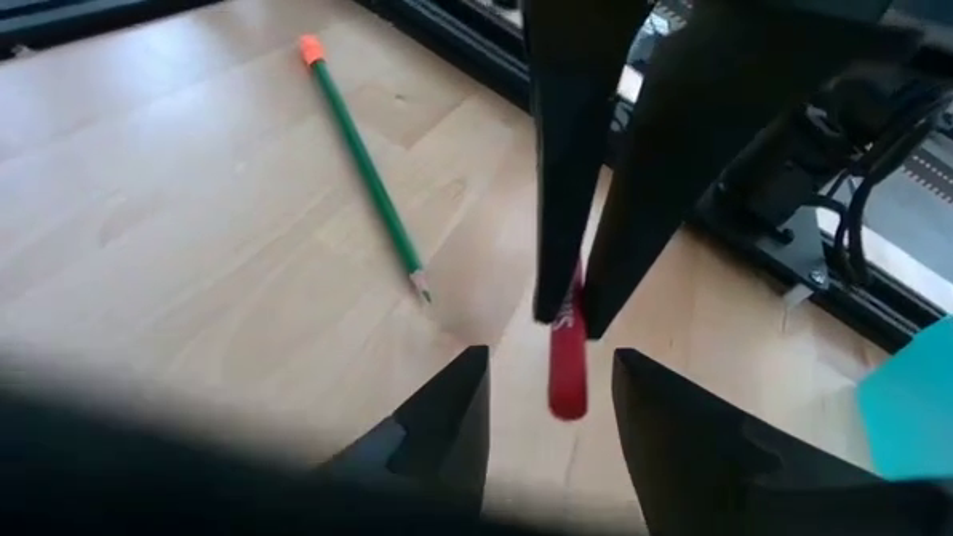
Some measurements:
sideways and up-down gripper shift to the blue bin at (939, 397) = right: 214 mm, then down: 93 mm
tool tip to the red pencil = 2 mm
the blue bin forward offset from the jaw tips along the gripper's axis = 136 mm
